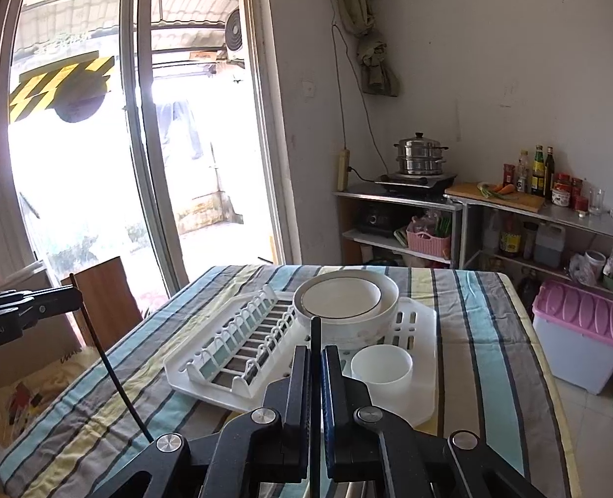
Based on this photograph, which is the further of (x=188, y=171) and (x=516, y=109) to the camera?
(x=188, y=171)

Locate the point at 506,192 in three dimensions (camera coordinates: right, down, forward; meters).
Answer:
(0.906, -0.283, 1.155)

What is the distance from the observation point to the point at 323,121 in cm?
154.5

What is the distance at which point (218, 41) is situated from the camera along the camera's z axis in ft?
8.681

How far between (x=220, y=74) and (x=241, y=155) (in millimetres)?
1057

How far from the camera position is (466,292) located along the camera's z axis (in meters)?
0.537

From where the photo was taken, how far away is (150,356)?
46.1 centimetres

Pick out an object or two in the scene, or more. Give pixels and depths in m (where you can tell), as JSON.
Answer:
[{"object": "wooden chair", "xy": [108, 293], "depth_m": 1.046}, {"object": "purple-lidded bin", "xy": [582, 333]}]

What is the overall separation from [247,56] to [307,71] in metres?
0.336

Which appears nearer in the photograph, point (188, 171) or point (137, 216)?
point (137, 216)

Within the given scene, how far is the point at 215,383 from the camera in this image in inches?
15.23

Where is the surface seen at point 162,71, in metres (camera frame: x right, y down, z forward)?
(-1.496, -1.898, 2.533)

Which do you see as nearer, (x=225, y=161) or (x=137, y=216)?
(x=137, y=216)

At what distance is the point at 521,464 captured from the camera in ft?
0.644

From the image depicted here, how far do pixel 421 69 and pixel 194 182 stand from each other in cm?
246.2

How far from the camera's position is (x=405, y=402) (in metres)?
0.288

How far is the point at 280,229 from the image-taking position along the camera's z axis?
1.650 m

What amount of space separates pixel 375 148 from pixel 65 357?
1955mm
